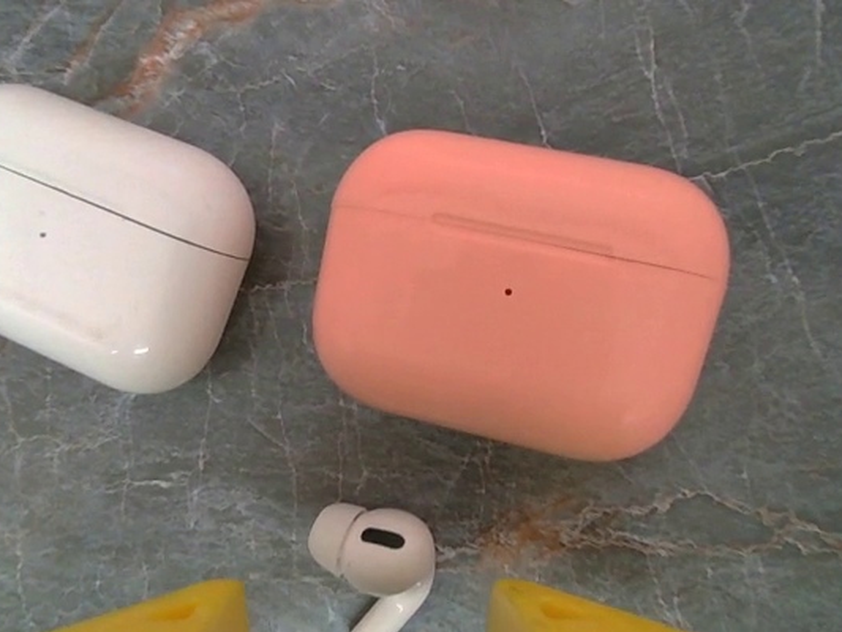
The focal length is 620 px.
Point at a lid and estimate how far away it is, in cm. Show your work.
Position in the image: (585, 204)
Edges: (355, 162), (725, 230)
Size in pixels = sqrt((725 - 355)^2 + (230 - 162)^2) = 376 px
Physical size: about 5.4 cm
Distance from the camera = focal length * physical size / size in pixels = 620 * 5.4 / 376 = 8.9 cm
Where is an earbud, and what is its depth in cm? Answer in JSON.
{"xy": [381, 549], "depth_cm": 10.3}
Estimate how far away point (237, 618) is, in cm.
8.7
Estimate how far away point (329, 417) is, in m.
0.116
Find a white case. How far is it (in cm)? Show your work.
Position in the image: (86, 236)
Edges: (37, 351), (124, 123)
Size in pixels = sqrt((124 - 37)^2 + (351 - 123)^2) = 244 px
Physical size: about 4.3 cm
Distance from the camera = focal length * physical size / size in pixels = 620 * 4.3 / 244 = 10.9 cm
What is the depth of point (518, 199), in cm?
8.7
